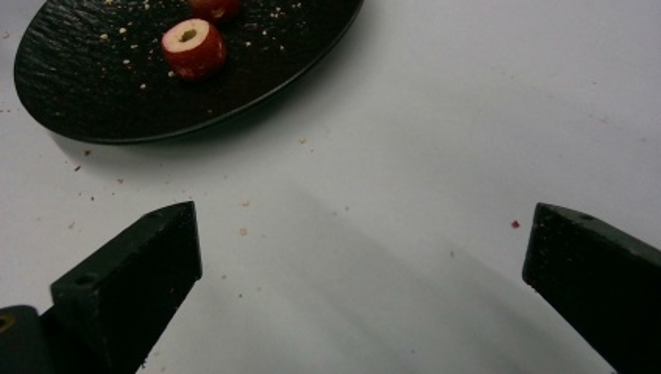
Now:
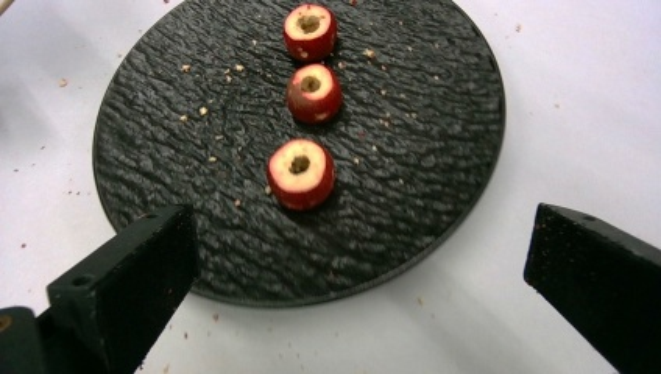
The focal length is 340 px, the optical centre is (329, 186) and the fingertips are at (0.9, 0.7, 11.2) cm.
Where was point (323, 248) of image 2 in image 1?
[214, 101]
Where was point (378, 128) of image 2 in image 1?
[269, 20]
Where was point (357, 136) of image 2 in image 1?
[251, 28]
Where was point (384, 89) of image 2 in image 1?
out of view
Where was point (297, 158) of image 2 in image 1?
[187, 32]
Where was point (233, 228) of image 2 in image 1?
[126, 87]
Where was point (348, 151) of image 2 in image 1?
[242, 39]
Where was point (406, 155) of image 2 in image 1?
[289, 32]
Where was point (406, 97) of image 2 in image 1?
out of view
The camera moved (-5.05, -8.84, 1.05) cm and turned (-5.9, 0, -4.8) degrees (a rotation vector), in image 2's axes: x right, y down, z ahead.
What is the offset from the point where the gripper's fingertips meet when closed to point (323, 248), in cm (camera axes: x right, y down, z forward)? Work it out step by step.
Match in image 1: (214, 101)
Lens distortion: small
Corrected for the turn = (214, 101) rotated by (5.9, 0, 4.8) degrees = (219, 53)
Shift in y = 53 - 248 = -195 px
Pixels from centre = 53 - 186 = -133 px
Depth = (focal length · move down - pixels from centre · move ahead) / shift = (340 · (-8.84) - (-133) · 1.05) / (-195) = (-3005.6 - (-139.65)) / (-195) = -2865.95 / (-195) = 14.7 cm
Right of the camera = (x - centre x) · depth / focal length = (323 - 329) · 14.7 / 340 = -0.3 cm
Down from the camera = (y - centre y) · depth / focal length = (248 - 186) · 14.7 / 340 = 2.7 cm
From the fingertips = (right, down, depth) - fingertips = (-0.3, 2.7, 14.7) - (0.9, 0.7, 11.2) = (-1.2, 2.0, 3.5) cm
Between the fingers? no
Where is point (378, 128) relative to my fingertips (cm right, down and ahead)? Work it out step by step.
Match in image 1: (269, 20)
Lens distortion: small
Corrected for the turn = (269, 20) rotated by (5.9, 0, 4.8) degrees = (282, -31)
Shift in y = -31 - 128 = -159 px
Pixels from centre = -31 - 186 = -217 px
Depth = (focal length · move down - pixels from centre · move ahead) / shift = (340 · (-8.84) - (-217) · 1.05) / (-159) = (-3005.6 - (-227.85)) / (-159) = -2777.75 / (-159) = 17.5 cm
Right of the camera = (x - centre x) · depth / focal length = (378 - 329) · 17.5 / 340 = 2.5 cm
Down from the camera = (y - centre y) · depth / focal length = (128 - 186) · 17.5 / 340 = -3.0 cm
From the fingertips = (right, down, depth) - fingertips = (2.5, -3.0, 17.5) - (0.9, 0.7, 11.2) = (1.6, -3.7, 6.3) cm
Between the fingers? no
